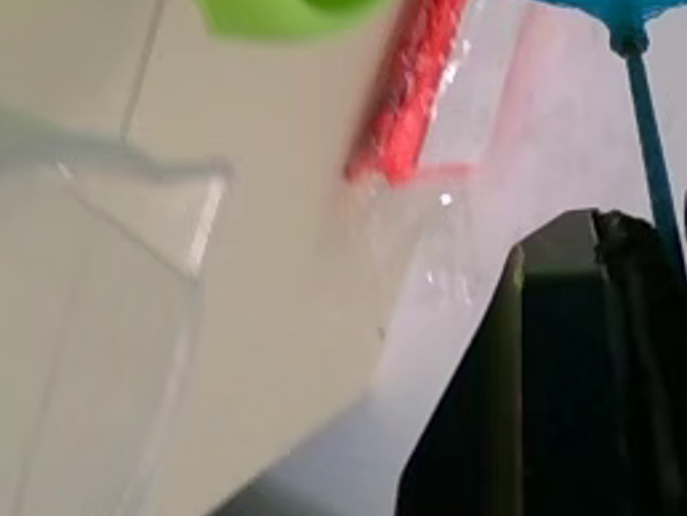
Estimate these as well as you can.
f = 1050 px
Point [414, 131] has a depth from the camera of 59.6 centimeters.
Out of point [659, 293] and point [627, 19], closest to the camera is point [659, 293].
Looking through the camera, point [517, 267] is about 7.7 centimeters away.
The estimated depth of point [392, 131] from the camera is 57.7 centimeters.
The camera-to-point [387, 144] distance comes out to 58.1 centimeters.
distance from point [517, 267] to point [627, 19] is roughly 10.2 centimeters
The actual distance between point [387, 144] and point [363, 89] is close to 5.5 centimeters.
